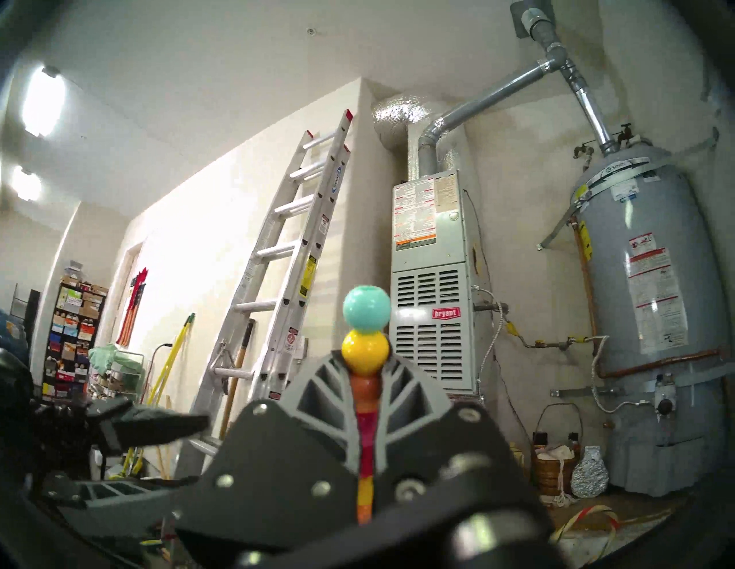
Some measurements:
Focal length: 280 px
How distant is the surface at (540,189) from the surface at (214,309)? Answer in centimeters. ~242.8 centimeters
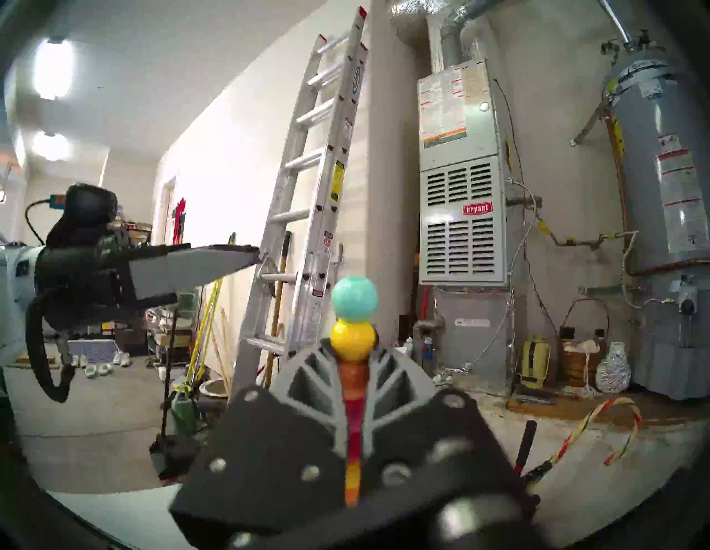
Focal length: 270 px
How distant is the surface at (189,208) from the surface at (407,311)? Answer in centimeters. ~278.1 centimeters
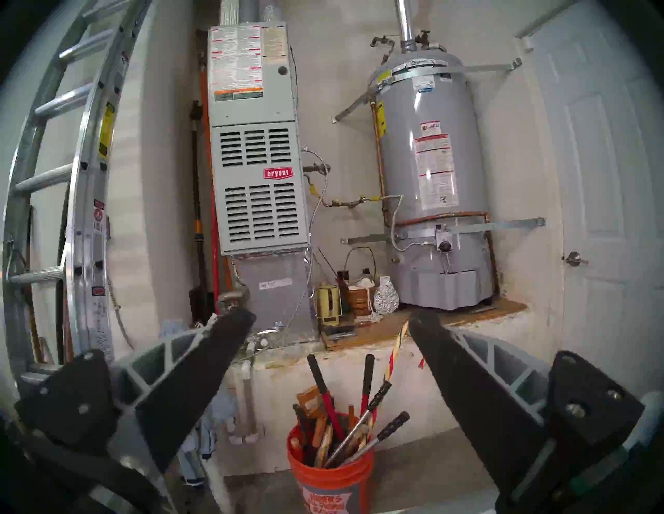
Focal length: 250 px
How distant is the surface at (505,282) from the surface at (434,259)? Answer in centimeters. ~56.1 centimeters
